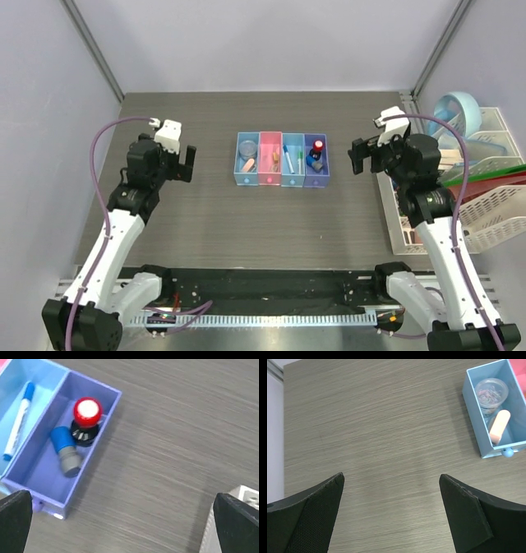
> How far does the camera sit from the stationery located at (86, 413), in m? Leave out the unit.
0.379
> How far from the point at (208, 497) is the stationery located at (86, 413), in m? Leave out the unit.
0.206
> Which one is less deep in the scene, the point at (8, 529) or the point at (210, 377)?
point at (8, 529)
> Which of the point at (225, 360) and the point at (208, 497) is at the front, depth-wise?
point at (208, 497)
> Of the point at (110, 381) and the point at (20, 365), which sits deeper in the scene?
point at (110, 381)
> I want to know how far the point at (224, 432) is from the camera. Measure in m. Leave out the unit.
0.486
